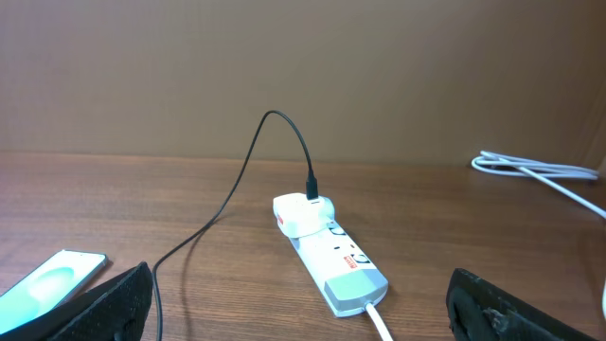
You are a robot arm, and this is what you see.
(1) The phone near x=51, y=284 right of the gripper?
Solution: No.
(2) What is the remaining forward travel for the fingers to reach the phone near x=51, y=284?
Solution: About 0.171 m.
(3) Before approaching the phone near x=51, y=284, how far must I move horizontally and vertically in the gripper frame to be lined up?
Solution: Left: 0.266 m, then down: 0.175 m.
